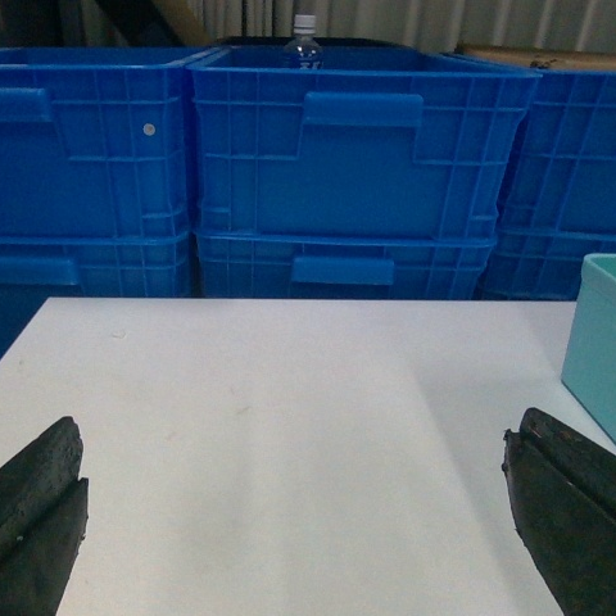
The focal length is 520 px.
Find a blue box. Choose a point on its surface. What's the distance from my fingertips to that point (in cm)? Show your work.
Where the fingertips would meet: at (300, 437), depth ≈ 10.0 cm
Blue box: at (614, 348), depth ≈ 34.5 cm
Ahead = object depth - fingertip depth = 34.5 - 10.0 = 24.5 cm
Right of the fingertips ≈ 23.1 cm
Down from the fingertips ≈ -0.4 cm
Total distance = √(ahead² + right² + down²) = √(24.5² + 23.1² + (-0.4)²) = 33.7 cm
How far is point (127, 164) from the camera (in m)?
0.474
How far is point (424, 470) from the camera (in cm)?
33.4
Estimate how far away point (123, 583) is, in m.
0.263
